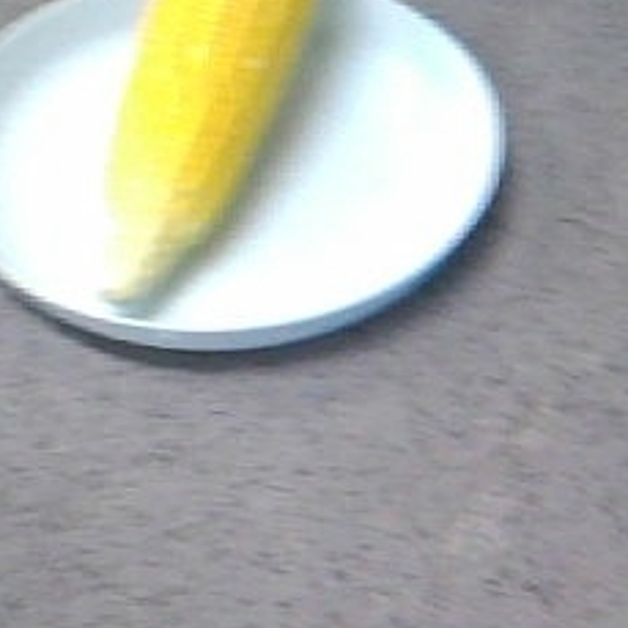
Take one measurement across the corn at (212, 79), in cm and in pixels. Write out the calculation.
Real span ≈ 4.6 cm
Opposite edges: (137, 53), (277, 102)
Apparent span = √((277 - 137)² + (102 - 53)²) = 148 px
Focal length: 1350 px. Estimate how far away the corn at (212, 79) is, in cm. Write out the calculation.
Distance = focal length · real span / apparent span = 1350 · 4.6 / 148 = 42.0 cm
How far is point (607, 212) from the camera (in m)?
0.464
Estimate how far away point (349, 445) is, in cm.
39.6
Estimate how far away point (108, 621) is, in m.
0.356
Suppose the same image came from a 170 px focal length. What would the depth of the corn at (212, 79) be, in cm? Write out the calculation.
Distance = focal length · real span / apparent span = 170 · 4.6 / 148 = 5.3 cm
